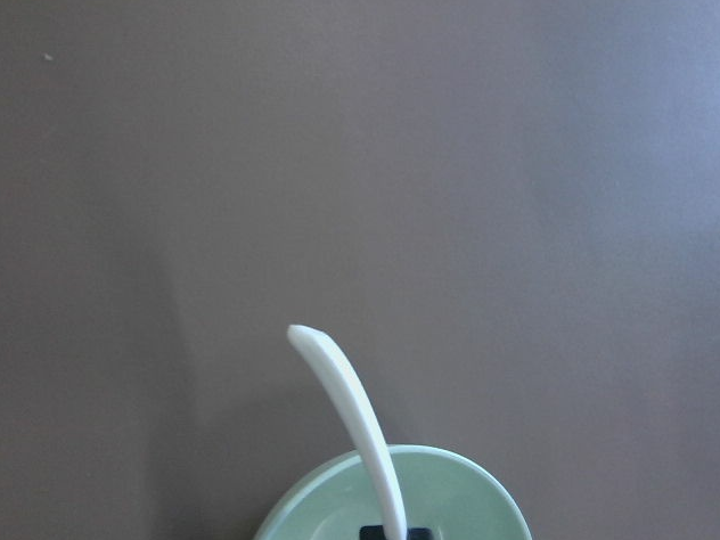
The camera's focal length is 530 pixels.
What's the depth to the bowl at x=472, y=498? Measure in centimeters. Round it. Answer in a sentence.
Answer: The bowl at x=472, y=498 appears at a camera distance of 26 centimeters.
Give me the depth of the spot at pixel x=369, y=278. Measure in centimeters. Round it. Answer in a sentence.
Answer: The range from the camera to the spot at pixel x=369, y=278 is 28 centimeters.
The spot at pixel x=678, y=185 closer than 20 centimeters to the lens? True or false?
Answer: false
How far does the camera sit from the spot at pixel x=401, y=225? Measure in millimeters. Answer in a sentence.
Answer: The distance from the camera to the spot at pixel x=401, y=225 is 293 millimeters.
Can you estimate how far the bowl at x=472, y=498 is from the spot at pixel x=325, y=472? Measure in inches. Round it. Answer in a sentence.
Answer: The bowl at x=472, y=498 lies at a distance from the spot at pixel x=325, y=472 of about 3 inches.
